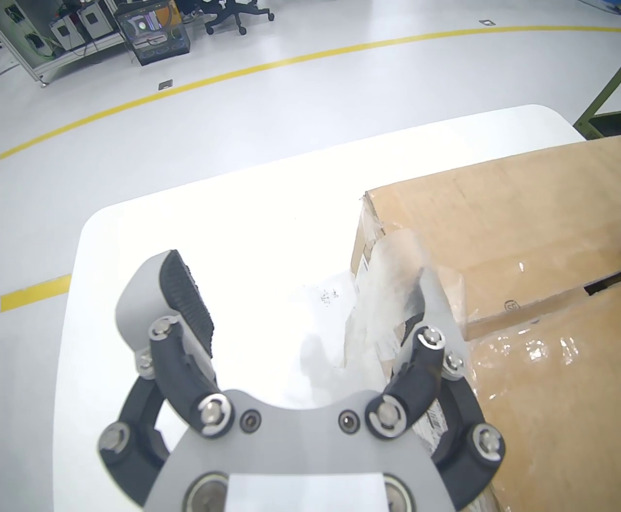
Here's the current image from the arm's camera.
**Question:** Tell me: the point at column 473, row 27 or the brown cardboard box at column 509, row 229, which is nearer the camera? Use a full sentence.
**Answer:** Of the brown cardboard box at column 509, row 229 and the point at column 473, row 27, the one nearer the lens is the brown cardboard box at column 509, row 229.

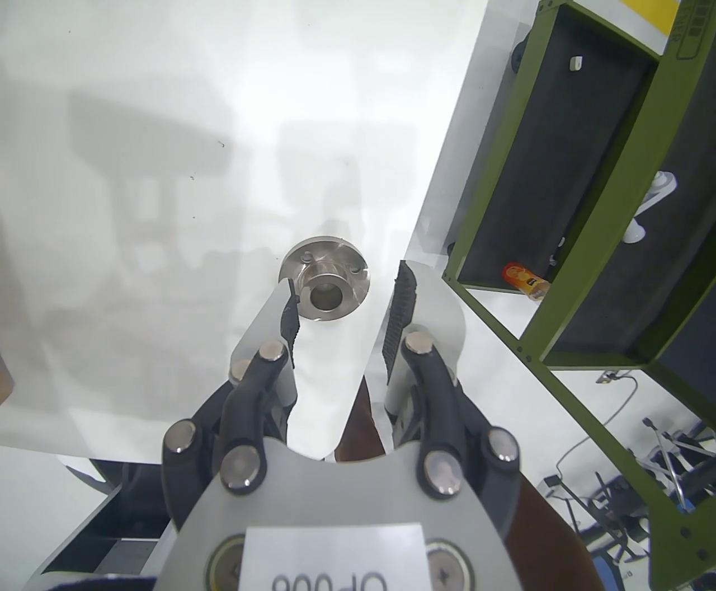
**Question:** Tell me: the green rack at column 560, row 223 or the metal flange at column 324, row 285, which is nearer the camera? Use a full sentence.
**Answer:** Of the metal flange at column 324, row 285 and the green rack at column 560, row 223, the one nearer the lens is the metal flange.

